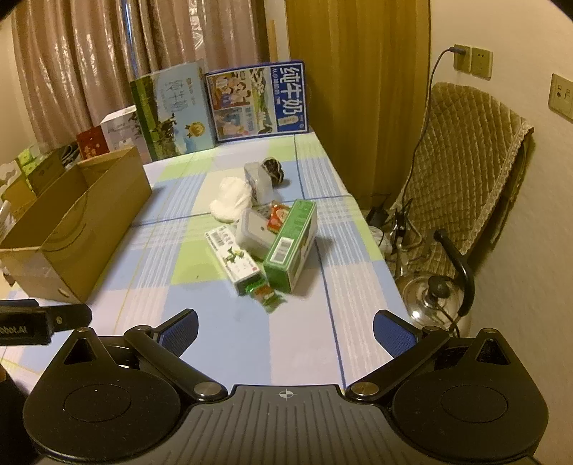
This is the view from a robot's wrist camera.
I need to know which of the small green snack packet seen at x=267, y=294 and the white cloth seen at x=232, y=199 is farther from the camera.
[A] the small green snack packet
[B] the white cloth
[B] the white cloth
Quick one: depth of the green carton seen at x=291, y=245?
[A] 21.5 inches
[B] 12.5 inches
[B] 12.5 inches
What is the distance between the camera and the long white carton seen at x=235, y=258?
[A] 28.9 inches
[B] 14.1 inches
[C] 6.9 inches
[B] 14.1 inches
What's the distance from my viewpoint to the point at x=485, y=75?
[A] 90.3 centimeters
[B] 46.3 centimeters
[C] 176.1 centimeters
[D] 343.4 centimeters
[B] 46.3 centimeters
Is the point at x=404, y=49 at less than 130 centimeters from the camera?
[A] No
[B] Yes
[B] Yes
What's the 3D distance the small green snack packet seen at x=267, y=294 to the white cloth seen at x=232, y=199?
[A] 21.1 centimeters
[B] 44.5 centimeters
[A] 21.1 centimeters
